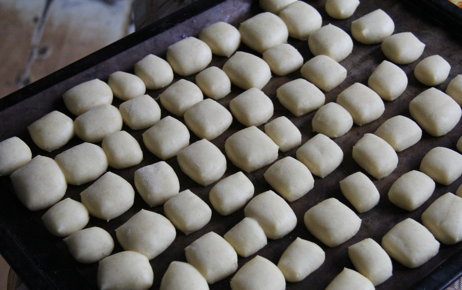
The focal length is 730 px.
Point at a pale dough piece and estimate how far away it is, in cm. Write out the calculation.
Position in the image: (146, 234)
Edges: (115, 234), (176, 233)
Apparent size = sqrt((176 - 115)**2 + (234 - 233)**2) = 61 px
Physical size ~ 4.1 cm
Depth = focal length * physical size / apparent size = 730 * 4.1 / 61 = 49.1 cm
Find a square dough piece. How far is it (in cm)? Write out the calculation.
Position in the image: (410, 243)
Edges: (383, 236), (437, 251)
Apparent size = sqrt((437 - 383)**2 + (251 - 236)**2) = 56 px
Physical size ~ 3.7 cm
Depth = focal length * physical size / apparent size = 730 * 3.7 / 56 = 48.2 cm
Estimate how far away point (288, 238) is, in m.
0.504
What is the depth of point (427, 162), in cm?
52.9
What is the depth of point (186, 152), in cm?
52.8
